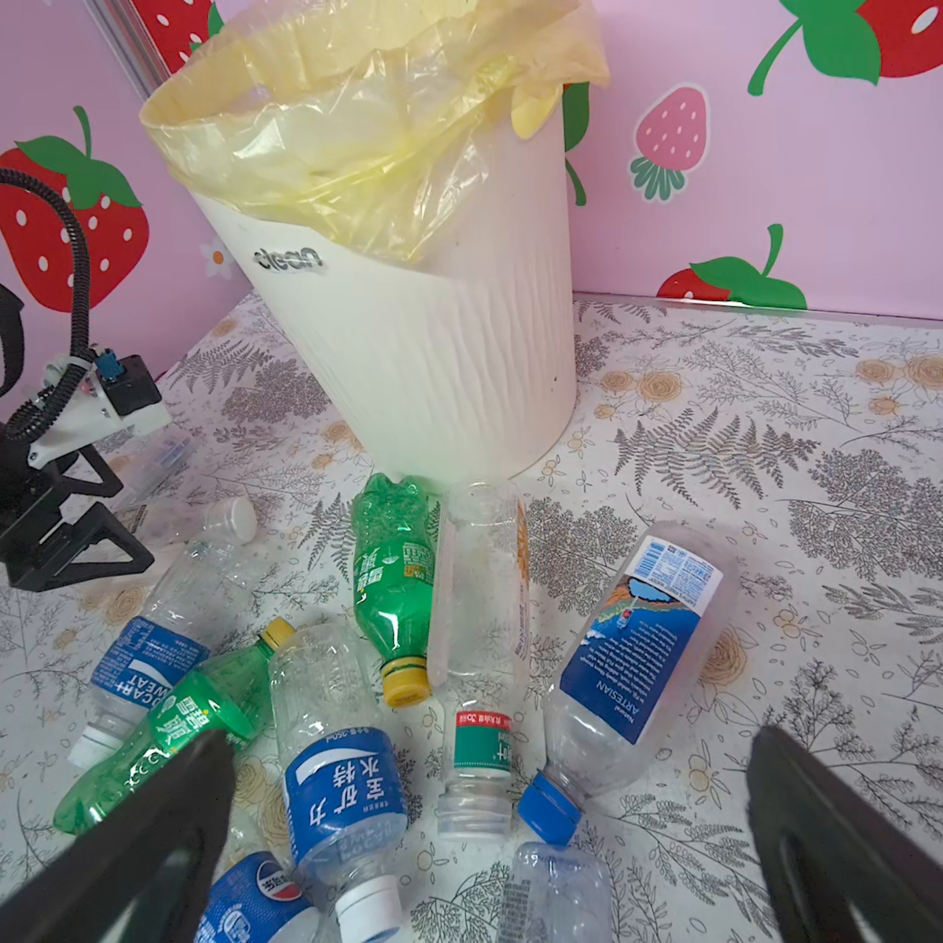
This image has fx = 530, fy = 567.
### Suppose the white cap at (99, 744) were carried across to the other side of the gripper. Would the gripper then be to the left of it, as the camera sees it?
yes

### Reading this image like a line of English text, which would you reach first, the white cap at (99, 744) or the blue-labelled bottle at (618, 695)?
the white cap

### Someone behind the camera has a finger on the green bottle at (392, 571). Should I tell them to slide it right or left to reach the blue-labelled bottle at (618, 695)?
right

